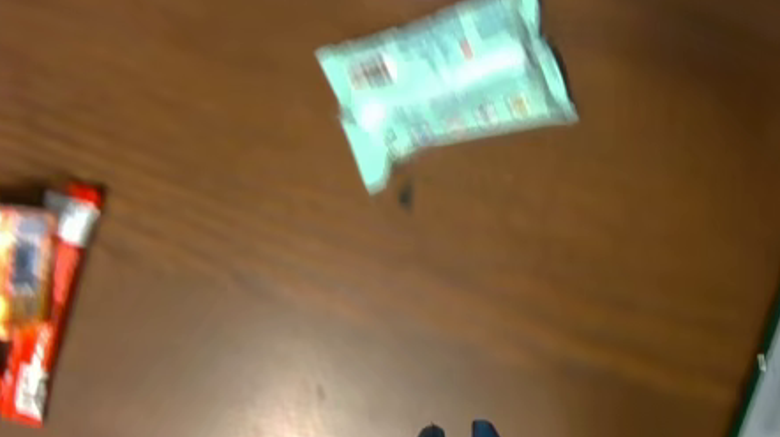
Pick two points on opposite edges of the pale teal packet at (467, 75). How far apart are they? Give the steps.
True size ≈ 13.4 cm
Endpoints: (341, 122), (548, 46)
Size in pixels = √((548 − 341)² + (122 − 46)²) = 221 px
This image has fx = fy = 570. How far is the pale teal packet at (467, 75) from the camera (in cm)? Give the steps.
Distance = focal length × true size / size in pixels = 570 × 13.4 / 221 = 34.6 cm
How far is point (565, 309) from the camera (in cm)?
35.4
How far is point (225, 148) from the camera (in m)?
0.354
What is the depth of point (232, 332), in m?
0.361
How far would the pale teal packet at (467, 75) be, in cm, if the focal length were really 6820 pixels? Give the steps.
Distance = focal length × true size / size in pixels = 6820 × 13.4 / 221 = 413.5 cm
